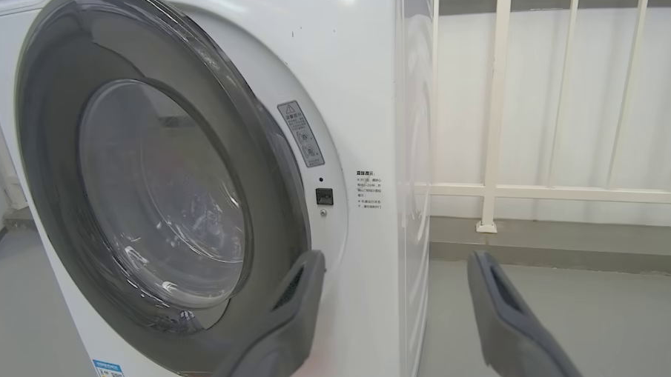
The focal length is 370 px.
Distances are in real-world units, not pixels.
What is the direct line distance between the point at 497,195 and the point at 647,142?
~526 mm.
Distance from the point at 467,72 to the white railing at 622,196?
~680 mm.
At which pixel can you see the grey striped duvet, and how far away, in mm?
Not in the image.
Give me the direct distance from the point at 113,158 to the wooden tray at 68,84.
Not visible.
